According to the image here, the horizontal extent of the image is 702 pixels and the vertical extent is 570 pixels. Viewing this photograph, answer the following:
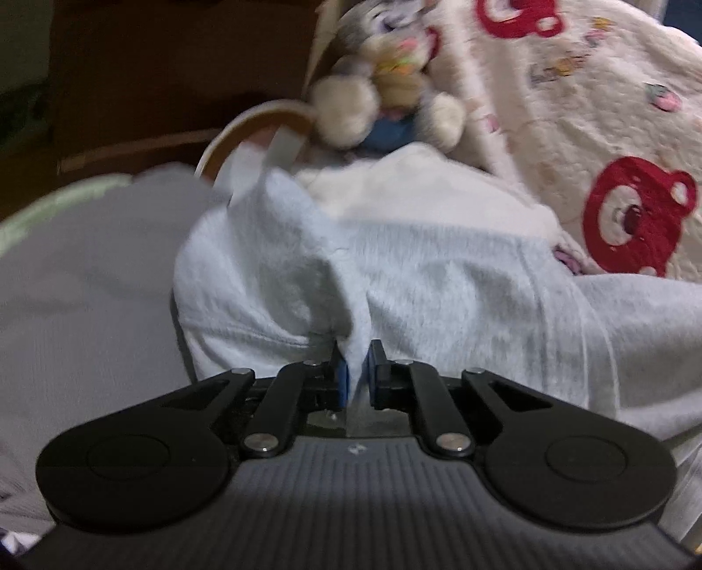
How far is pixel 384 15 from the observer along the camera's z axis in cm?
45.5

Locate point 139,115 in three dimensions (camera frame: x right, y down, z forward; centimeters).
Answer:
(-24.5, -18.9, 27.8)

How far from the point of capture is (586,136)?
16.90 inches

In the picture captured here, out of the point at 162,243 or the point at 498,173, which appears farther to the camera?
the point at 498,173

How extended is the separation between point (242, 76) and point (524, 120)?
508 mm

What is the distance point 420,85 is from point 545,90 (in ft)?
0.812

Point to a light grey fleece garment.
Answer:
[417,281]

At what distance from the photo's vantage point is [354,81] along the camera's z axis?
44.0 cm

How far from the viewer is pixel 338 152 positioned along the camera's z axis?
50.3 cm

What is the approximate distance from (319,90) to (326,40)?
0.216m

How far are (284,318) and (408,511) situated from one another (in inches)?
4.46

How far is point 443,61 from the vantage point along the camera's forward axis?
55.7 centimetres

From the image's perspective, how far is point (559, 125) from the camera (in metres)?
0.464

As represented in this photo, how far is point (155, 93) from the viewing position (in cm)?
27.2

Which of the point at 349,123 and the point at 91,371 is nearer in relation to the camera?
the point at 91,371

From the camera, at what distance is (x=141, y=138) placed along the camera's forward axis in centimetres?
29.8

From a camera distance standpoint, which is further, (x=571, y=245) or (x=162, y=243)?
(x=571, y=245)

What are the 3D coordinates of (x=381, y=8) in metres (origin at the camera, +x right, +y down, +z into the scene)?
(0.053, -0.514, 0.454)
